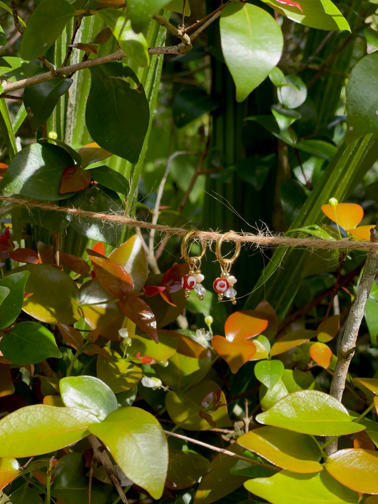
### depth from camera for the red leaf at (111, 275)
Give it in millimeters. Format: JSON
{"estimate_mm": 276}

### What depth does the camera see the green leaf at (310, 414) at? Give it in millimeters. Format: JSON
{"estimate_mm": 241}

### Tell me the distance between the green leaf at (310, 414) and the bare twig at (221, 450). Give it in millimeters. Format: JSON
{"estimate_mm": 46}

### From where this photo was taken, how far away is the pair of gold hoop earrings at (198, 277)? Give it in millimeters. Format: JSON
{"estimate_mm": 258}

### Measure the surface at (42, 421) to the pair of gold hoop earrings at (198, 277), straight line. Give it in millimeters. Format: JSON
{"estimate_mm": 93}

